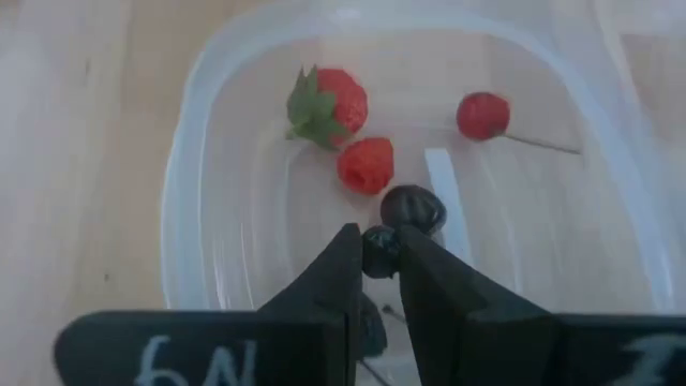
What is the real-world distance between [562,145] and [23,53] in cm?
25.9

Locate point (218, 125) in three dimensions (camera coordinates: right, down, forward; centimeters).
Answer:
(-5.7, -3.1, 15.7)

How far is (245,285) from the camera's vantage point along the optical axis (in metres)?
0.139

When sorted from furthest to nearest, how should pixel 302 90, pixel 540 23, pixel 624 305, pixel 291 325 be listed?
pixel 540 23, pixel 624 305, pixel 302 90, pixel 291 325

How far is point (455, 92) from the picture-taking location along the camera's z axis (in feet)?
0.589

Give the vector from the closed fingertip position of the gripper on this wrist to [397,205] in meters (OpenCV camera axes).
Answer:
(0.011, -0.014, 0.032)

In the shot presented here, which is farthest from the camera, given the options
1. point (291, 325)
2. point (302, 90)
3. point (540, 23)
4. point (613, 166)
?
point (540, 23)

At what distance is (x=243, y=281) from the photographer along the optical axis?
139 mm

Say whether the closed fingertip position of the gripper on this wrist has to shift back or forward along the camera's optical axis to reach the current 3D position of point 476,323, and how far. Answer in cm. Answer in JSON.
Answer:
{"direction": "back", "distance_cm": 5.2}

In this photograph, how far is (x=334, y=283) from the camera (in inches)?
2.69

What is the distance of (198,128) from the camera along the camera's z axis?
0.155 meters

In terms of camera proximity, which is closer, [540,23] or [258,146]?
[258,146]

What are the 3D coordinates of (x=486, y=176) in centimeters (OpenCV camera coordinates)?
(6.9, -0.8, 16.9)

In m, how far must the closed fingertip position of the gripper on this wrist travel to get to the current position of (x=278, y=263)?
0.052

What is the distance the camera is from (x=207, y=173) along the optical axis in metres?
0.150

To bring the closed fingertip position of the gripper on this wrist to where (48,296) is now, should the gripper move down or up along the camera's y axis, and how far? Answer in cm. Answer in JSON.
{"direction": "down", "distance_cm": 2.0}

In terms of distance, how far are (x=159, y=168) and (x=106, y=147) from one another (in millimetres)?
24

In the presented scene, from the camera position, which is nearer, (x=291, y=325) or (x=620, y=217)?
(x=291, y=325)

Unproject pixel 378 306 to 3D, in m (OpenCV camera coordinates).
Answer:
(0.014, 0.045, 0.140)

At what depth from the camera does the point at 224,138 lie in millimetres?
155

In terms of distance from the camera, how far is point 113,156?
0.479 ft

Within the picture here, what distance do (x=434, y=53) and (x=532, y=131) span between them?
0.065 meters

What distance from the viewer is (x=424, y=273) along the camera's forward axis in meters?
0.080

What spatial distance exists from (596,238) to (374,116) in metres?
0.124

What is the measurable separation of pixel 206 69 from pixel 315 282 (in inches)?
5.33

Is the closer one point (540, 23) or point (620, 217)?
point (620, 217)

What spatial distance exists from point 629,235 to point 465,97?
0.108 m
